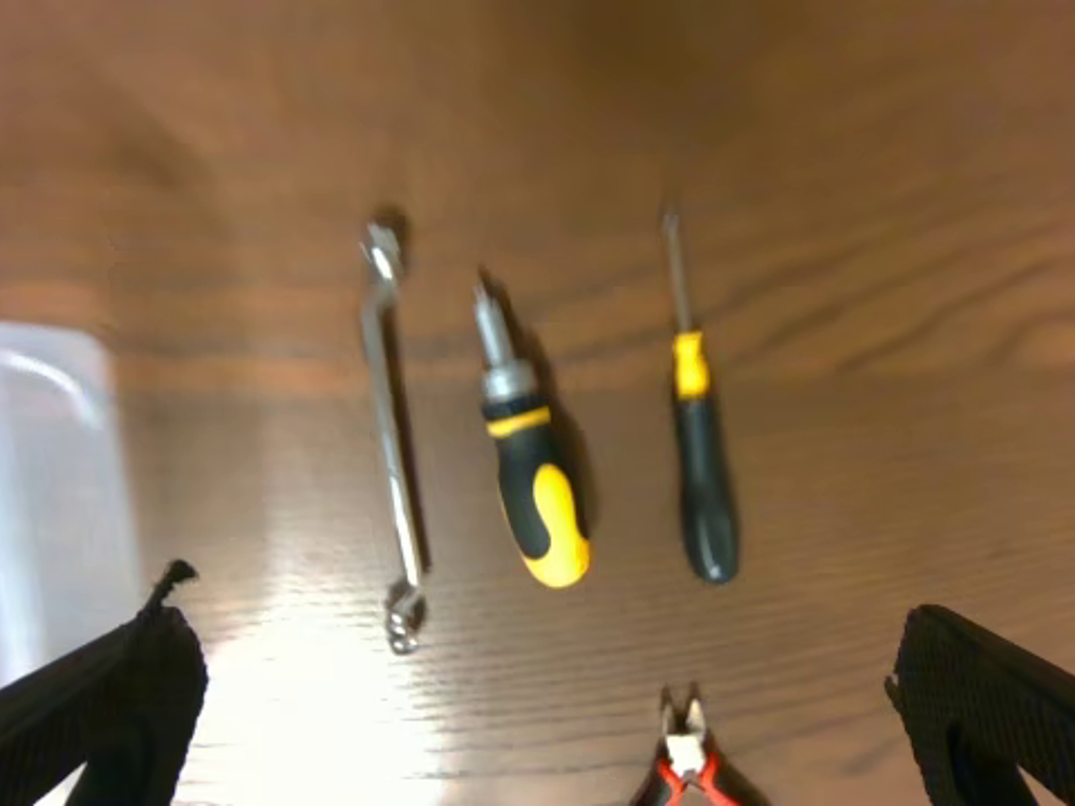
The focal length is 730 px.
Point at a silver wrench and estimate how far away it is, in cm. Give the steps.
Location: (381, 242)
Edge pixels: (377, 224), (405, 653)
Span in the image = √((405 - 377)² + (653 - 224)²) = 430 px
Real span ≈ 17.2 cm
Depth = focal length × real span / span in the image = 730 × 17.2 / 430 = 29.2 cm
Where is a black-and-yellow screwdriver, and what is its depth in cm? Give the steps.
Location: (540, 500)
Edge pixels: (496, 298), (560, 587)
Span in the image = √((560 - 496)² + (587 - 298)²) = 296 px
Real span ≈ 11.1 cm
Depth = focal length × real span / span in the image = 730 × 11.1 / 296 = 27.4 cm
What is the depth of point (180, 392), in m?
0.279
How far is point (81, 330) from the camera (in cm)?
27.3
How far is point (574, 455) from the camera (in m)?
0.296
